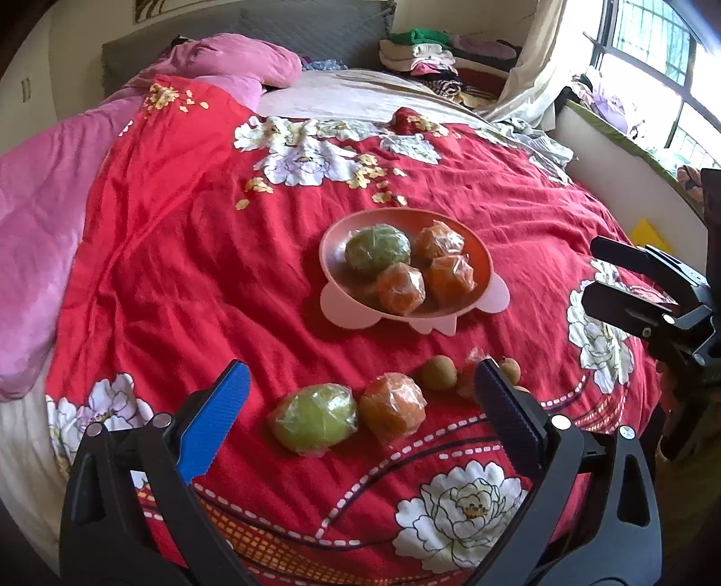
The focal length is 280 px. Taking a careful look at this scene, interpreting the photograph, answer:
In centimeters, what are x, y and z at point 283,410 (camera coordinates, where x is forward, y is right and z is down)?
(13.9, -4.3, 6.8)

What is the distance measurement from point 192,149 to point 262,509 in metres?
0.410

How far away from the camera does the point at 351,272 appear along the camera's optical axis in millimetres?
230

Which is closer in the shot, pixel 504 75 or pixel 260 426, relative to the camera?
pixel 260 426

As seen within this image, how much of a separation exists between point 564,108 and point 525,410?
217.2 cm

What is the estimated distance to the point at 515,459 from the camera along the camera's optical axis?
0.065 m

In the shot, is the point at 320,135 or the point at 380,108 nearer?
the point at 320,135

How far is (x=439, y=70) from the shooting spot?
122.1 centimetres

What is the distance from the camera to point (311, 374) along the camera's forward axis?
7.05 inches

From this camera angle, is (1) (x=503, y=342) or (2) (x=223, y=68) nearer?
(1) (x=503, y=342)

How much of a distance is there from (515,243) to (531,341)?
0.126 m

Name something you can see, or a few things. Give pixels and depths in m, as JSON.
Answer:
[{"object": "pink bowl", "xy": [342, 238], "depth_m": 0.249}, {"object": "wrapped green fruit", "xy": [314, 416], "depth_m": 0.138}]

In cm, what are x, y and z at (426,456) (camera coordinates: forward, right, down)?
(15.2, 4.3, 10.9)

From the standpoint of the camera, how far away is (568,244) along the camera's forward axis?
0.313m

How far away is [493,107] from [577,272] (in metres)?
1.582

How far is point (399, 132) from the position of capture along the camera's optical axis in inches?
19.13

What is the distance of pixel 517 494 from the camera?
13.1cm

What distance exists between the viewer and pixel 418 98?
820mm
